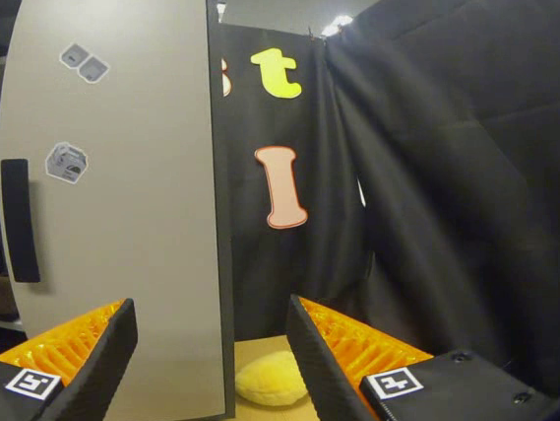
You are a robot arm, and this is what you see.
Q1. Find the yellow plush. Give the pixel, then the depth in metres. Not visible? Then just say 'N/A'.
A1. <271, 381>, 0.575 m

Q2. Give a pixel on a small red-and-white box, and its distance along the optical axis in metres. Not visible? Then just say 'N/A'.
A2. N/A

